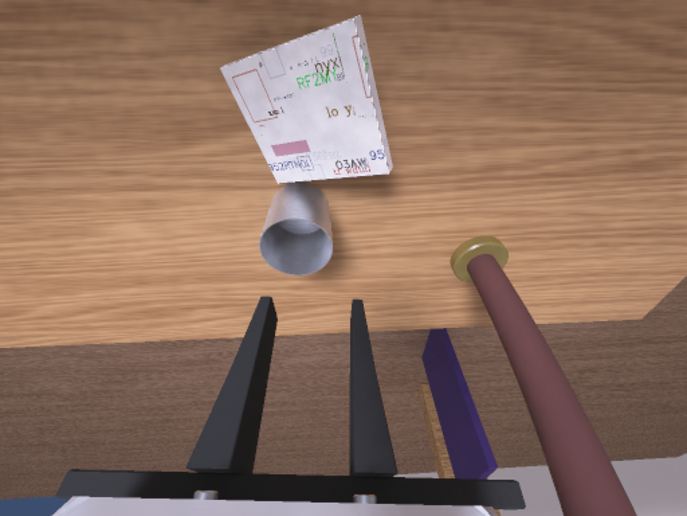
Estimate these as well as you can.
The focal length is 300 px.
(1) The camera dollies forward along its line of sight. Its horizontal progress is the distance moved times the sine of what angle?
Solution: About 41 degrees.
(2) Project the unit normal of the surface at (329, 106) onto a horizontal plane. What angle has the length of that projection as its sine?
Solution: About 26 degrees.
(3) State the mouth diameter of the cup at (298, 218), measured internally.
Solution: About 85 mm.
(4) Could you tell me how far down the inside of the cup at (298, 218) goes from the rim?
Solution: About 85 mm.
